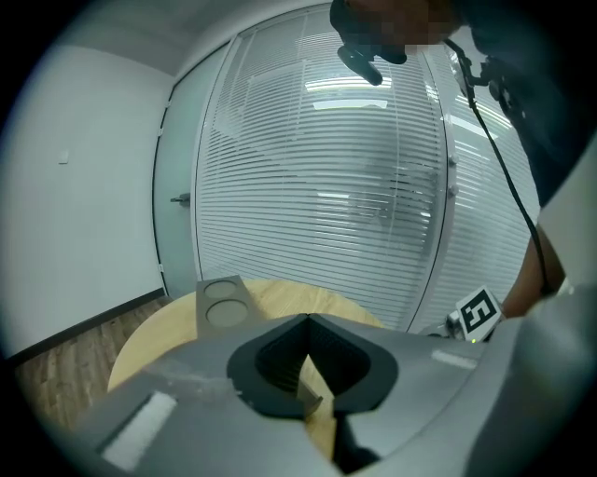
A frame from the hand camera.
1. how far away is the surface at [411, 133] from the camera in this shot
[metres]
Approximately 0.31 metres.
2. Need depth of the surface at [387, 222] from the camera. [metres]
Approximately 0.39 metres.
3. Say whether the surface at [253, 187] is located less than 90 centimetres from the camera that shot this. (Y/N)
Y.
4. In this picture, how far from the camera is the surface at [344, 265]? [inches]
Approximately 18 inches.
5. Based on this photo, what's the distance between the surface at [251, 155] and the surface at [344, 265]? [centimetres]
Approximately 56 centimetres.
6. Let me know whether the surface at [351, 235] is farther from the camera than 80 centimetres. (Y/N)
N.
